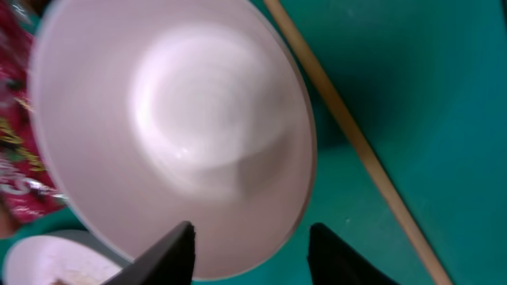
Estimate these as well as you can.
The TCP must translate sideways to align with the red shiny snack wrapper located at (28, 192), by 13.2 cm left.
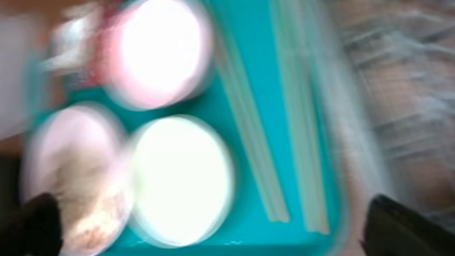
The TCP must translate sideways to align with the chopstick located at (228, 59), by 1.5 cm right.
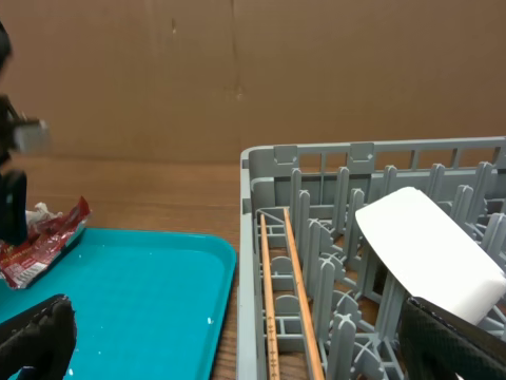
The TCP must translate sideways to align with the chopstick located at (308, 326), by 5.4 cm right.
